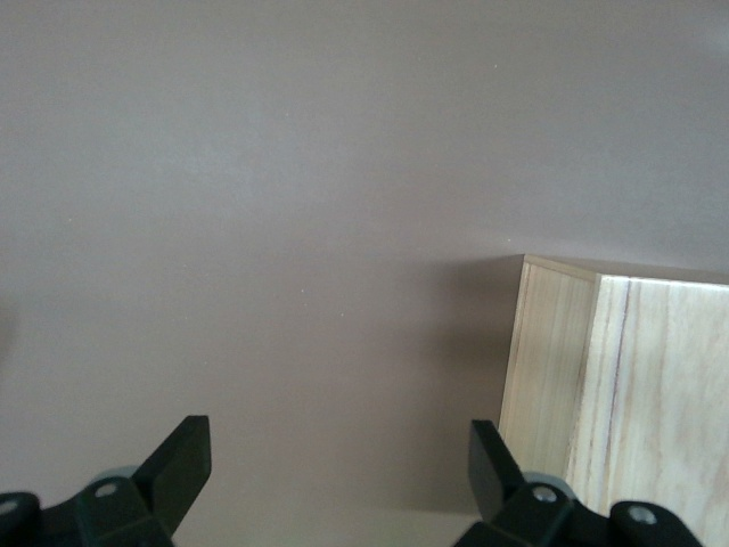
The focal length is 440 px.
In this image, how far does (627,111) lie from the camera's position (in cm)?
59.7

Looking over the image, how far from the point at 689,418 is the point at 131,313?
69.8 centimetres

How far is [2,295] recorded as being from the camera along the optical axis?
2.072ft

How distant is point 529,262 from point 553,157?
148 millimetres

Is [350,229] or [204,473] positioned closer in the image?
[204,473]

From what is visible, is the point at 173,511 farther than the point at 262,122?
No

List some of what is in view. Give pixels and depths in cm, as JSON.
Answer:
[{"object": "box", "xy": [621, 388], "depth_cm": 43.1}]

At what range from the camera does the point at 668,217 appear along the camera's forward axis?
0.62m

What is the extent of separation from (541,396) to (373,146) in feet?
1.27

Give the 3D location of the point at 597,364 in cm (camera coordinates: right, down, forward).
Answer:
(22.4, 8.4, 42.8)

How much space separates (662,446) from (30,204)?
83.5 centimetres

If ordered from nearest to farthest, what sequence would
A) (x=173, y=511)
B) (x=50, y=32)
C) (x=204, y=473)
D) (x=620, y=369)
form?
(x=173, y=511)
(x=204, y=473)
(x=620, y=369)
(x=50, y=32)

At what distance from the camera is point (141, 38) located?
0.58 metres

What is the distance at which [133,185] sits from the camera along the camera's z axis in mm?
610

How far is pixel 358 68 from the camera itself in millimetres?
589

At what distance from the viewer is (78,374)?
64.8 centimetres

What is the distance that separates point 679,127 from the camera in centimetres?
60.0

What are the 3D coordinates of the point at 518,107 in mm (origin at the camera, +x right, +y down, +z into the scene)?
(205, -232, 596)
